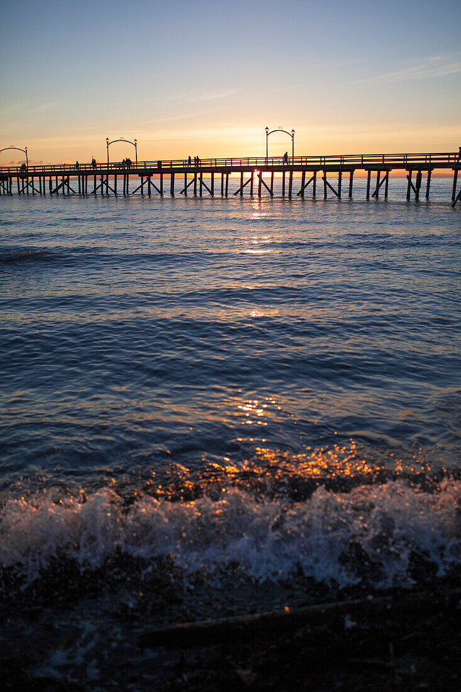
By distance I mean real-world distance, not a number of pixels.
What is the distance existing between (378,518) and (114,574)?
6.70 ft

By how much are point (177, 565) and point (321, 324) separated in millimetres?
7053

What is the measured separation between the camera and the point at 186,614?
119 inches

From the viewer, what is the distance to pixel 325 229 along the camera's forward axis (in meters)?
26.0

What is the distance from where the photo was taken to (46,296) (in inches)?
490

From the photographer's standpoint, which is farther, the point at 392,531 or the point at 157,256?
the point at 157,256

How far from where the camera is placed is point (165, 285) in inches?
539

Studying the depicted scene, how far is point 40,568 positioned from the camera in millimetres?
3465

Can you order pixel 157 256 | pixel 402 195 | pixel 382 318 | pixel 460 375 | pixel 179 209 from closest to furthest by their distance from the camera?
pixel 460 375, pixel 382 318, pixel 157 256, pixel 179 209, pixel 402 195

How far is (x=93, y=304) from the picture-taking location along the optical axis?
11.6m

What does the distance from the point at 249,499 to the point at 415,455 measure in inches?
75.3

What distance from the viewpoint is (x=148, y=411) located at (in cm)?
606

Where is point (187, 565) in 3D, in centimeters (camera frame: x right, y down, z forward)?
(-31, 156, 348)

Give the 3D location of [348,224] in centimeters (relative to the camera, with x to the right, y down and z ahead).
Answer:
(680, -696, 2814)

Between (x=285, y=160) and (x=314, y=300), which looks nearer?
(x=314, y=300)

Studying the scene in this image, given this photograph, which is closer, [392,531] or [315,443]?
[392,531]

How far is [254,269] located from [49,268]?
6746mm

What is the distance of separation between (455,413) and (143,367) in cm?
446

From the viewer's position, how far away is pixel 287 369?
7.48 meters

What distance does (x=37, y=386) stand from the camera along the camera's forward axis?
690 cm

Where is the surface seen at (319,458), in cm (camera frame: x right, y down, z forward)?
(90, 114, 496)

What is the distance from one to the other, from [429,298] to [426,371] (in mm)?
5162

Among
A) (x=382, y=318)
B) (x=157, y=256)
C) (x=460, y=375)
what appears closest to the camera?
(x=460, y=375)
